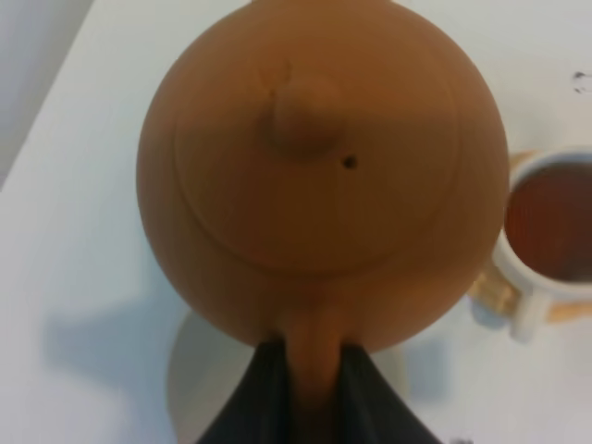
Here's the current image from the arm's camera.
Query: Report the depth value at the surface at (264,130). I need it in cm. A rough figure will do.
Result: about 11 centimetres
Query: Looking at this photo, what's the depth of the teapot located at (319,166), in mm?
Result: about 109 millimetres
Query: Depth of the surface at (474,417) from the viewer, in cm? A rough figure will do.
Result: about 22 centimetres
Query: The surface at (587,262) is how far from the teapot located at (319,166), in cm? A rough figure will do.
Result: about 14 centimetres
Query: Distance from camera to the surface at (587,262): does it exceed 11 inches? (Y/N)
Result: N
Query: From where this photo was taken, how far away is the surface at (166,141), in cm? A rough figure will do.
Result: about 12 centimetres
